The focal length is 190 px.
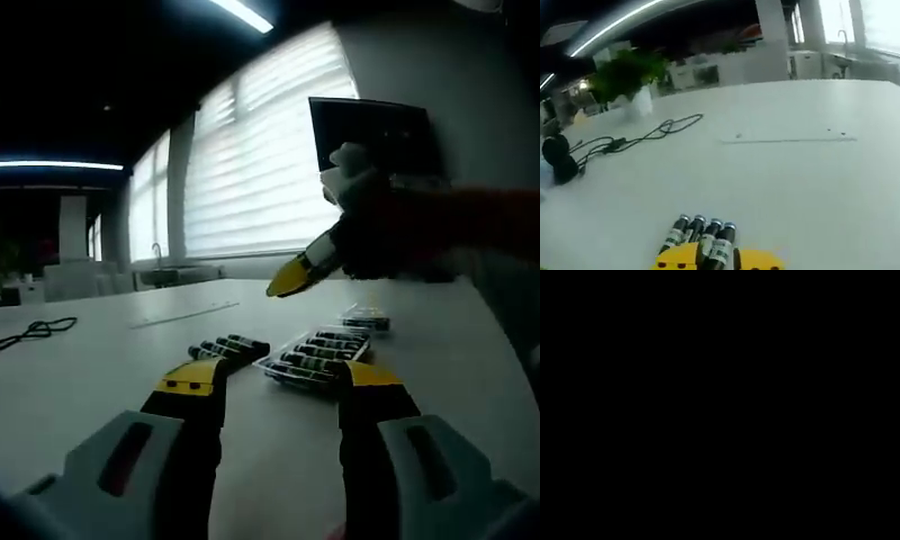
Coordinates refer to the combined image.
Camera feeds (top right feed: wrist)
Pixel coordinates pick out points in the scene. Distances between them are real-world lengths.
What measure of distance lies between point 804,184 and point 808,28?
4812 millimetres

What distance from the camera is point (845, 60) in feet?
4.746

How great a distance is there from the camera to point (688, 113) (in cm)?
67.3

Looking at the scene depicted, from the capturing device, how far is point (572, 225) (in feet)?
0.822

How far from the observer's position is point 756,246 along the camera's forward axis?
18.1cm

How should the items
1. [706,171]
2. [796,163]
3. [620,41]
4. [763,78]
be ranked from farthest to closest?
[620,41]
[763,78]
[706,171]
[796,163]

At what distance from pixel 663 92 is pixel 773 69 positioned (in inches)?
155.07

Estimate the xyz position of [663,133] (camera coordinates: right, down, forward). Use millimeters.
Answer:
(-161, -7, 544)

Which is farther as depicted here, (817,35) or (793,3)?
(793,3)

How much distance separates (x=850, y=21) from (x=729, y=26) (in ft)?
11.218

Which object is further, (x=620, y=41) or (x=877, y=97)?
(x=620, y=41)

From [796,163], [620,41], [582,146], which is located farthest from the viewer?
[620,41]

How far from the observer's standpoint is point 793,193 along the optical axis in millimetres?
240

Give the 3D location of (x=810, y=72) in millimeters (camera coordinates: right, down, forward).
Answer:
(1246, -900, 2422)

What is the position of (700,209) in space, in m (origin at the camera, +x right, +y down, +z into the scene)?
(-0.027, 0.102, 0.252)

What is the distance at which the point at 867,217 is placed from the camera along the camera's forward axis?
16.7 centimetres

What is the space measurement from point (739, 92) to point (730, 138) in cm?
43.3

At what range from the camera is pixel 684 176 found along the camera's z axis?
1.087 ft

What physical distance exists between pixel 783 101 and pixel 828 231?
1.581 feet

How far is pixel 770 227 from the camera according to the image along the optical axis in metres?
0.200

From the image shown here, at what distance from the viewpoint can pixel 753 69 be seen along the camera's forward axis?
1232mm

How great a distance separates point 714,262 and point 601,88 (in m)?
0.738

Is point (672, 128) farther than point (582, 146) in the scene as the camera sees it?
No
